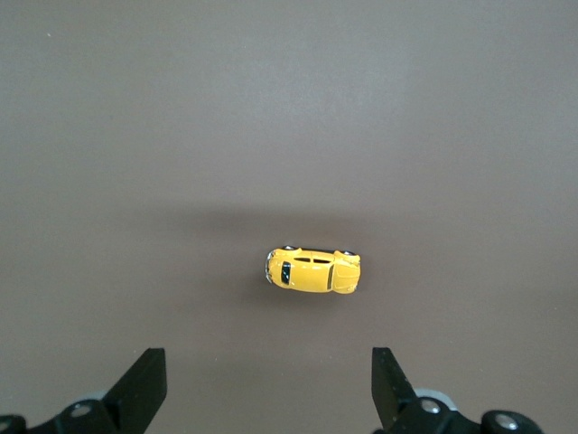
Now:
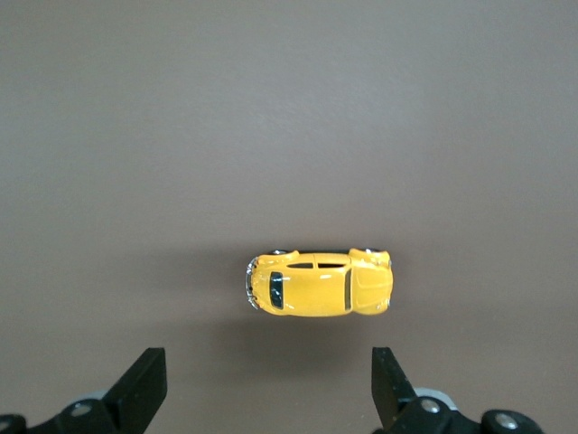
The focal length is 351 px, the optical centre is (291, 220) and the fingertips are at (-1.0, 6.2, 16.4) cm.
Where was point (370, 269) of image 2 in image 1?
[346, 266]
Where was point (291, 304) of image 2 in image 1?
[293, 282]
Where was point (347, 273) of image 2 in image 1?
[331, 267]
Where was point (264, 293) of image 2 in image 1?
[277, 273]
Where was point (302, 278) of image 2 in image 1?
[302, 267]
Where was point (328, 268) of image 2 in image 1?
[319, 263]
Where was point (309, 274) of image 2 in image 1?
[307, 265]
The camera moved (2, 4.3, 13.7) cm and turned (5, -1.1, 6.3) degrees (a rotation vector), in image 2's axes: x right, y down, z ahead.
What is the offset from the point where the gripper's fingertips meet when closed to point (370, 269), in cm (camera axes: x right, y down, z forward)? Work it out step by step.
In image 1: (346, 266)
Lens distortion: small
Corrected for the turn = (346, 266) rotated by (-5, 1.1, -6.3) degrees = (360, 291)
Disparity in y = 291 - 269 = 22 px
Pixels from centre = 291 - 220 = 71 px
Depth = (focal length * move down - pixels from centre * move ahead) / disparity = (351 * 4.3 - 71 * 13.7) / 22 = (1509.3 - 972.7) / 22 = 536.6 / 22 = 24.4 cm
Right of the camera = (x - centre x) * depth / focal length = (370 - 291) * 24.4 / 351 = 5.5 cm
Down from the camera = (y - centre y) * depth / focal length = (269 - 220) * 24.4 / 351 = 3.4 cm
From the fingertips = (right, down, depth) - fingertips = (5.5, 3.4, 24.4) - (-1.0, 6.2, 16.4) = (6.5, -2.8, 8.0) cm
Is that point where the fingertips would close? no
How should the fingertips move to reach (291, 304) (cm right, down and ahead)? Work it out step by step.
In image 1: (293, 282)
Lens distortion: small, but there's too little parallax to triangulate reliably
Estimated depth: about 24.2 cm
Right of the camera = (x - centre x) * depth / focal length = (291 - 291) * 24.2 / 351 = 0.0 cm
Down from the camera = (y - centre y) * depth / focal length = (304 - 220) * 24.2 / 351 = 5.8 cm
From the fingertips = (right, down, depth) - fingertips = (0.0, 5.8, 24.2) - (-1.0, 6.2, 16.4) = (1.0, -0.4, 7.8) cm
Is that point where the fingertips would close? no
